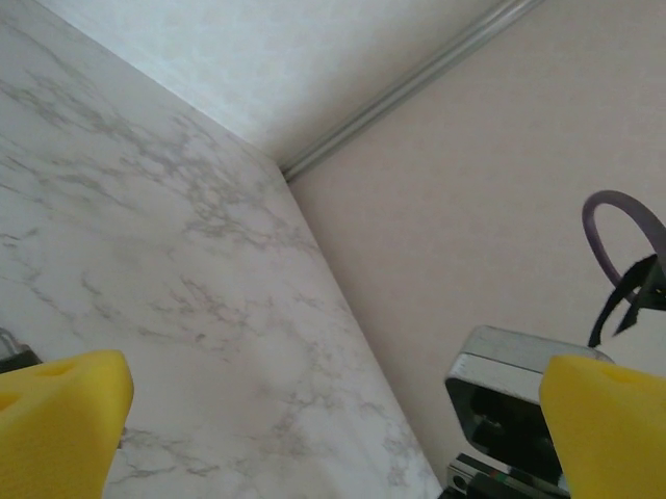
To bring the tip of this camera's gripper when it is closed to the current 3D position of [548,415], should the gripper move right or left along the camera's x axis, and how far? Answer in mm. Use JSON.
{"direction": "right", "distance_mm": 49}

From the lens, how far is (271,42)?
0.601m

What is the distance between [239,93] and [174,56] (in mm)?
127

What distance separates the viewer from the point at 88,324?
0.268 meters

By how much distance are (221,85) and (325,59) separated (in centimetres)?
18.0

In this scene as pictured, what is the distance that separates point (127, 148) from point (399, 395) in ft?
1.938

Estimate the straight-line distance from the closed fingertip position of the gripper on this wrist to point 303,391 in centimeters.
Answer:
37.9

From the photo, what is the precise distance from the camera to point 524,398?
10.7 centimetres

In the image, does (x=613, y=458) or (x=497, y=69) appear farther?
(x=497, y=69)

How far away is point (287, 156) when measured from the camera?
2.867ft

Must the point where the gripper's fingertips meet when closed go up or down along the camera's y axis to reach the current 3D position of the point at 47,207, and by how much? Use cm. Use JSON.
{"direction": "up", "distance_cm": 5.9}

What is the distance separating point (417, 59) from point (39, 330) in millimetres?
767

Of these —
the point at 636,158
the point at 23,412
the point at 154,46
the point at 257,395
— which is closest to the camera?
the point at 23,412

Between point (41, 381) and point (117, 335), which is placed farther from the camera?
point (117, 335)

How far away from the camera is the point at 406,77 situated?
2.647 feet

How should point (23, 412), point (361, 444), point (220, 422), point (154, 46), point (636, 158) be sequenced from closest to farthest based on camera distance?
point (23, 412), point (220, 422), point (361, 444), point (154, 46), point (636, 158)

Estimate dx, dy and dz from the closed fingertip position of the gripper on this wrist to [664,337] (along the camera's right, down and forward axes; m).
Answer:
(0.093, -0.004, 0.019)

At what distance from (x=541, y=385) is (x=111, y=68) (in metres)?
0.557

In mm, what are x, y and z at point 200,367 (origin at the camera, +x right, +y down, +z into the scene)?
(-108, 99, 334)

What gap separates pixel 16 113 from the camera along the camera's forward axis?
0.316 metres

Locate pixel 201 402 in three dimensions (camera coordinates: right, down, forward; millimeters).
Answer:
(-101, 120, 314)

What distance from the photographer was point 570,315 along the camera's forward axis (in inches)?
25.78

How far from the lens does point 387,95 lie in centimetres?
82.0

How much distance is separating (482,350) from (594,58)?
793mm

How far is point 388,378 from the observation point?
0.748 metres

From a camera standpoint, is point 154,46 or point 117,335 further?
point 154,46

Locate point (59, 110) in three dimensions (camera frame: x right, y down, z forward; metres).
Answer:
(-0.245, -0.124, 0.363)
